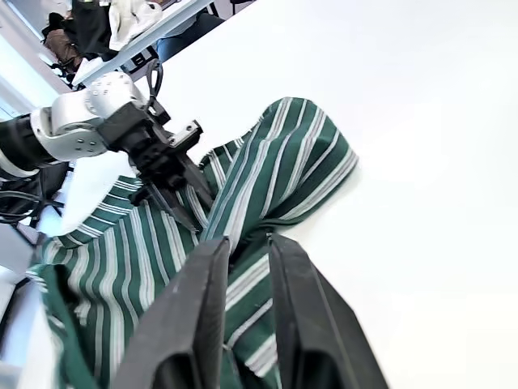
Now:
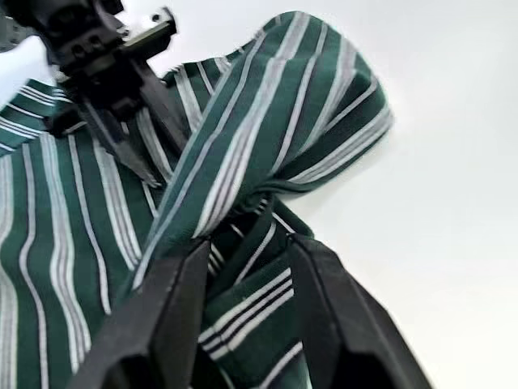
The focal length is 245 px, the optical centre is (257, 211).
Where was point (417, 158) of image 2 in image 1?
[386, 186]
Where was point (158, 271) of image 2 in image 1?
on the gripper
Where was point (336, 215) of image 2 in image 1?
[326, 236]
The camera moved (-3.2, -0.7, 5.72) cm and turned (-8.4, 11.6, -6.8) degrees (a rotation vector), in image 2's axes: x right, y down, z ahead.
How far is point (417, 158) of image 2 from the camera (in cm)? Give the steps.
In image 1: (386, 186)
Lens distortion: small
With the camera's turn undone = (386, 186) rotated by (8.4, -11.6, 6.8) degrees = (334, 164)
Parallax in x = 334 - 417 = -83 px
Pixels from centre = 334 - 257 = 77 px
Depth = (focal length * move right - pixels from centre * move ahead) / parallax = (245 * (-3.2) - 77 * 5.72) / (-83) = (-784 - 440.44) / (-83) = -1224.44 / (-83) = 14.8 cm
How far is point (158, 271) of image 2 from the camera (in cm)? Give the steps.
In image 1: it moves with the camera, so can't triangulate
Depth by eye ~ 7.0 cm
